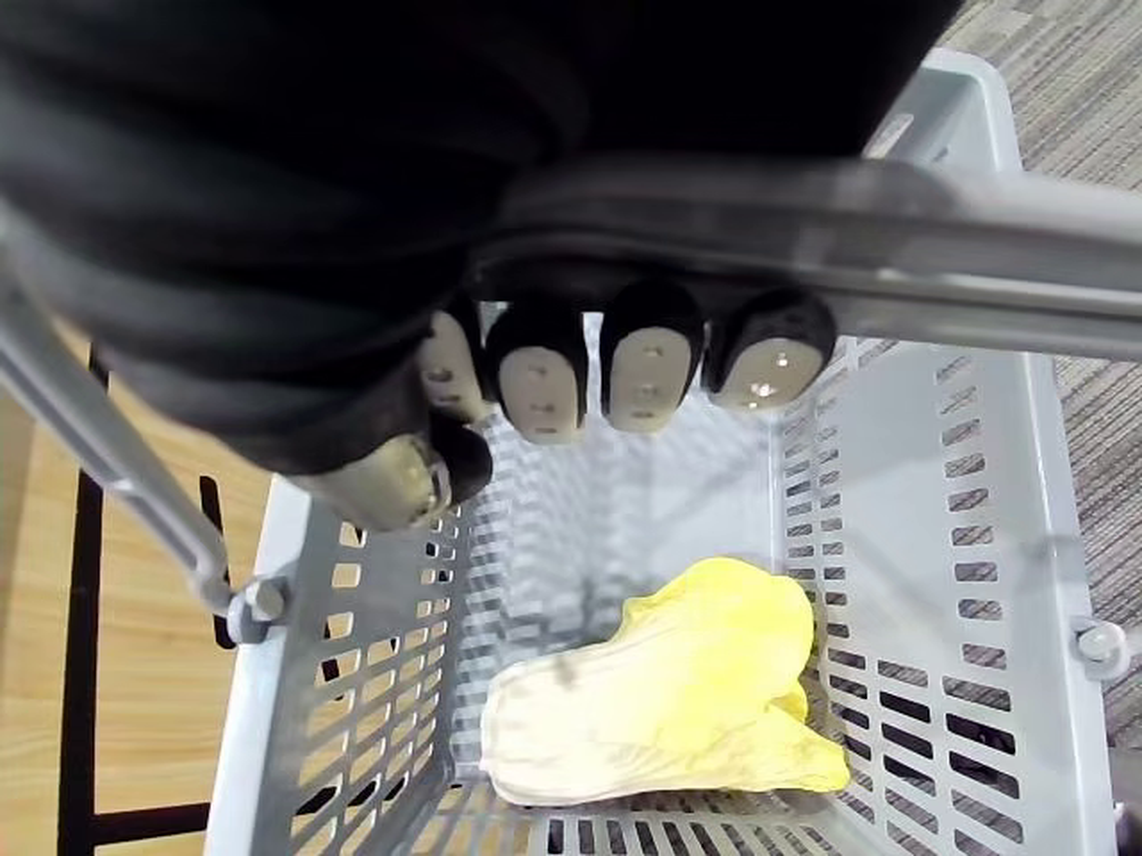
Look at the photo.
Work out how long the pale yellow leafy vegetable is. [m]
~0.163 m
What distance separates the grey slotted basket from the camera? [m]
~0.238 m
